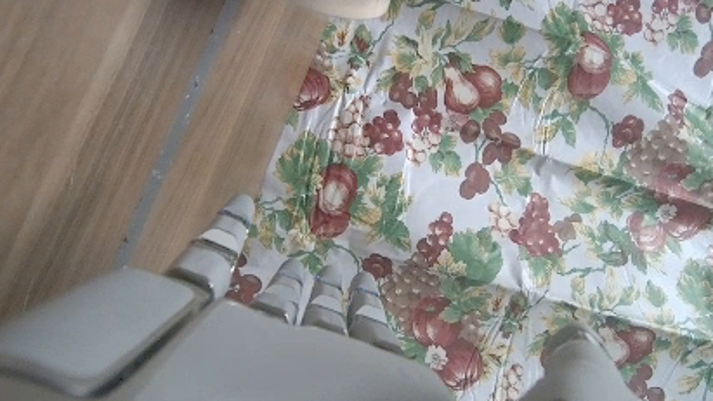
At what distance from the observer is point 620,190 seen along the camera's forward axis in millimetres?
554

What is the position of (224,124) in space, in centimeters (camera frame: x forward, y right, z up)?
(35.0, -11.0, 5.8)

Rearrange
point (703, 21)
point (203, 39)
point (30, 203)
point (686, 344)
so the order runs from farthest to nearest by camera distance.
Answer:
1. point (703, 21)
2. point (686, 344)
3. point (203, 39)
4. point (30, 203)

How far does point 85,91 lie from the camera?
0.19m

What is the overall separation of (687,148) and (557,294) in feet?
0.93

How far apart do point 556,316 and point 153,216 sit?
1.640ft

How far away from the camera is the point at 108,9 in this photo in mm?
189

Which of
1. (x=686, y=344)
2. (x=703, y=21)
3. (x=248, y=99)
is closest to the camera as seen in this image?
(x=248, y=99)

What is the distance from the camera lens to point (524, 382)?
51.4 centimetres

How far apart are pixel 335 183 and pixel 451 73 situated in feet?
0.76

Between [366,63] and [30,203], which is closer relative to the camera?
[30,203]

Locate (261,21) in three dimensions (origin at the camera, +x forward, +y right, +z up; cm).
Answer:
(35.3, -7.8, 13.8)

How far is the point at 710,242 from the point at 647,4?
356 mm

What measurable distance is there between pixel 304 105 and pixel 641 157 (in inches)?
19.53

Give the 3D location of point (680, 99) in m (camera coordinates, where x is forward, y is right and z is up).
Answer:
(0.551, 0.493, 0.141)

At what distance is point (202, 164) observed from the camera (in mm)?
338

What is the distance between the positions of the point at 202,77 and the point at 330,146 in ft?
0.86

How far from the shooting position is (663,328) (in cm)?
49.9

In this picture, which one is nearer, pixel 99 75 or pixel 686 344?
pixel 99 75

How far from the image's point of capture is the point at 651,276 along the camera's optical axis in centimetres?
53.2

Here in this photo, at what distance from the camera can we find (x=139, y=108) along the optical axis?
0.23 meters

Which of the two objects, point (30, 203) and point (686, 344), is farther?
point (686, 344)

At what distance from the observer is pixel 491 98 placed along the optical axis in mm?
564
